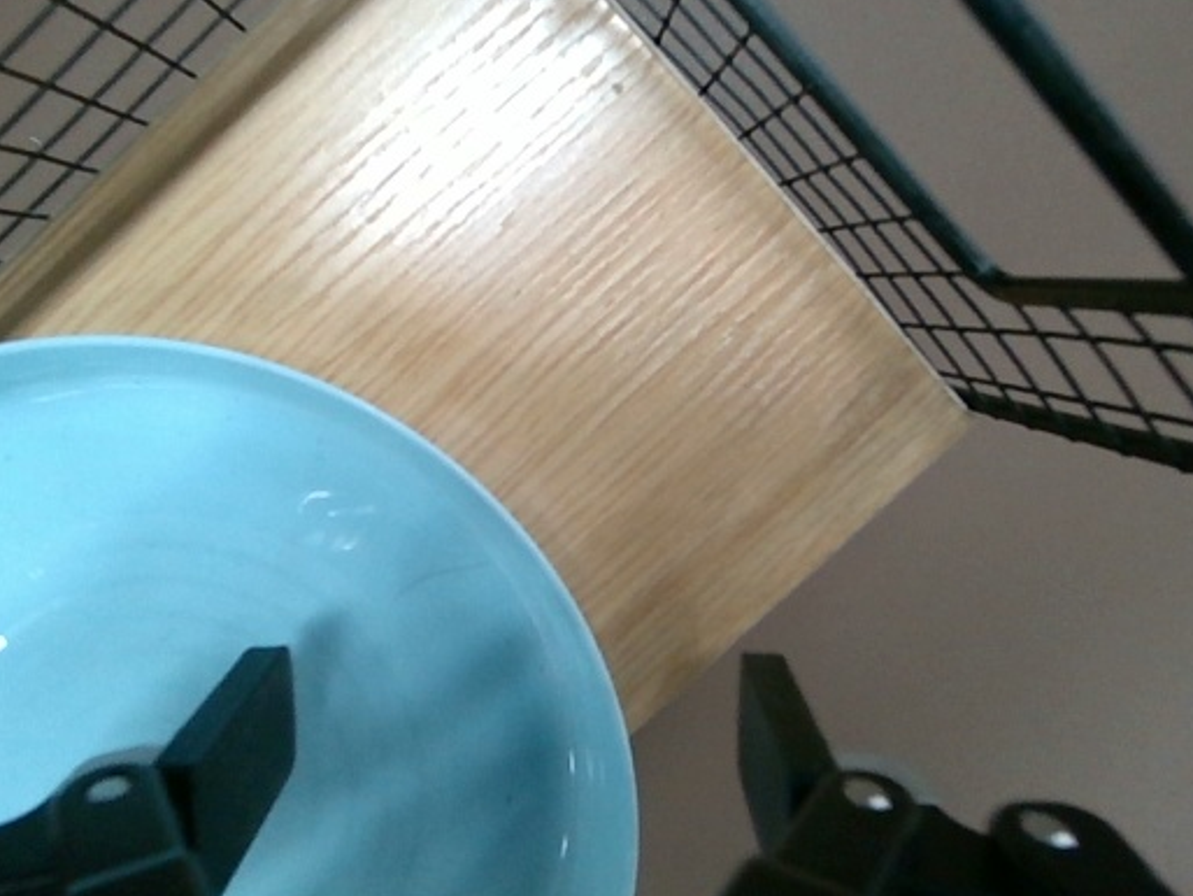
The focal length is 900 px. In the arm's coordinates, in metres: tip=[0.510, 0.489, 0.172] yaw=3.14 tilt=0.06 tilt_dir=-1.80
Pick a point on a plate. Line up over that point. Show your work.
Plate: pixel (138, 569)
Going straight down, the gripper lands at: (525, 669)
Offset right in the image ≈ -0.073 m
Offset up in the image ≈ 0.020 m
Image right, in the arm's axes = (cos(yaw), sin(yaw)) = (cos(3.14), sin(3.14)) = (-1.000, 0.002)
Image up, in the arm's axes = (-sin(yaw), cos(yaw)) = (-0.002, -1.000)
Move = offset right × image right + offset up × image up = -0.073 × (-1.000, 0.002) + 0.020 × (-0.002, -1.000) = (0.073, -0.020) m
Target = tip + move = (0.510, 0.489) + (0.073, -0.020) = (0.583, 0.469) m
Length of the move = √(0.073² + (-0.020)²) = 0.076 m
Lined up before the move (within 0.02 m)? 0.076 ≥ 0.02, so no
